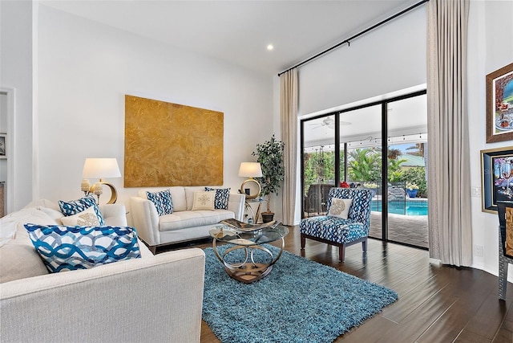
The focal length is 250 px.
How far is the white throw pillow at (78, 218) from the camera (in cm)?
228.7
